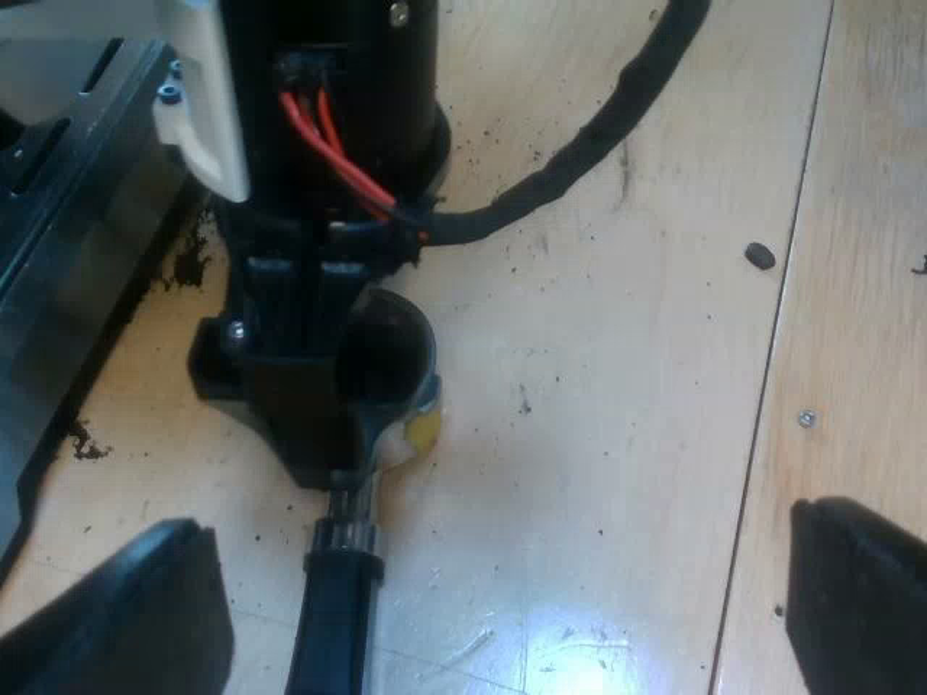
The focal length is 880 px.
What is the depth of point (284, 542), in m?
0.301
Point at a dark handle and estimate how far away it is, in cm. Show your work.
Location: (342, 578)
Edge pixels: (300, 619), (366, 629)
Size in pixels = √((366 − 300)² + (629 − 619)²) = 67 px
Real size ≈ 2.0 cm
Distance = focal length × real size ÷ size in pixels = 880 × 2.0 ÷ 67 = 26.3 cm
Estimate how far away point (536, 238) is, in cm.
35.8
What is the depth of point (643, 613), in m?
0.288
